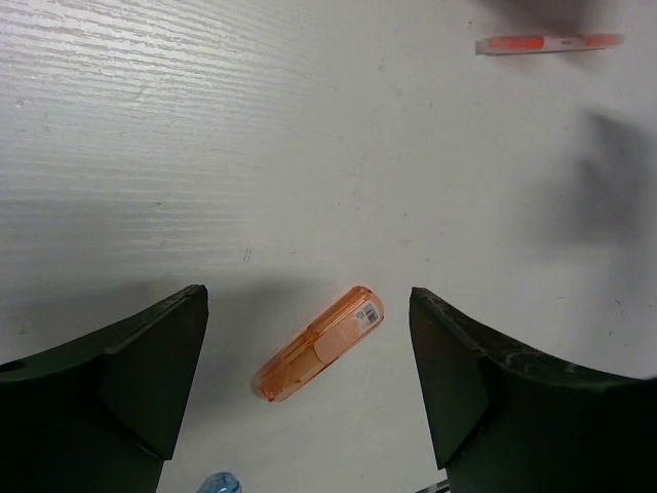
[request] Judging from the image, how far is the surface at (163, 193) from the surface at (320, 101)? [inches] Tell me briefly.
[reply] Best guess: 3.5 inches.
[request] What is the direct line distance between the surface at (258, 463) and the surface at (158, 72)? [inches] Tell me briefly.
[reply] My estimate is 8.4 inches.
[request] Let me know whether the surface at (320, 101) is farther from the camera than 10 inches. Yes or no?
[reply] no
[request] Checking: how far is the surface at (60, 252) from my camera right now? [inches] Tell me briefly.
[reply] It's roughly 6.3 inches from the lens.
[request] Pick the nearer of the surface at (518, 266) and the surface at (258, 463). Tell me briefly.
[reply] The surface at (258, 463) is the nearer one.
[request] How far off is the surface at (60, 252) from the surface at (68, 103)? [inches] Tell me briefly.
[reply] Around 2.3 inches.
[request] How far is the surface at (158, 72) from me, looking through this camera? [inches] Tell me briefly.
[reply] Close to 6.4 inches.
